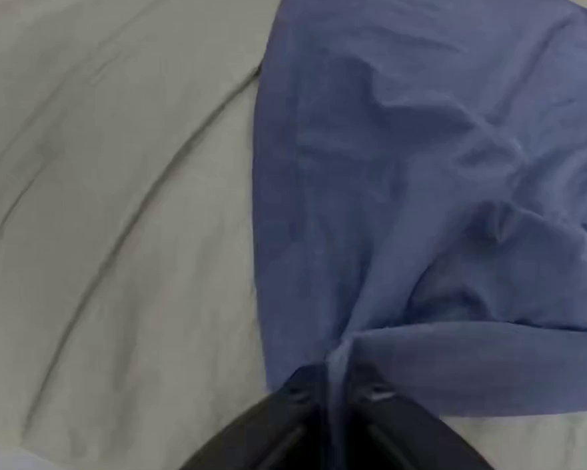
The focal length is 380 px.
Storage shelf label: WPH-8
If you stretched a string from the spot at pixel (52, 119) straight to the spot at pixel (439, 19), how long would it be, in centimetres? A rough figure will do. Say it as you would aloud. Twenty-six centimetres
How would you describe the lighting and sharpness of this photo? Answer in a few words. Dim and somewhat blurry
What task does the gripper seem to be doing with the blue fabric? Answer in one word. Folding
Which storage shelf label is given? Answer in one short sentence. The storage shelf label is WPH-8.
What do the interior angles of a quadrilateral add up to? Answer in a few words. 360 degrees
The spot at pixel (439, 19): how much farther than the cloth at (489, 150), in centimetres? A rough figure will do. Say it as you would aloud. Six centimetres
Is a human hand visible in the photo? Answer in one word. No
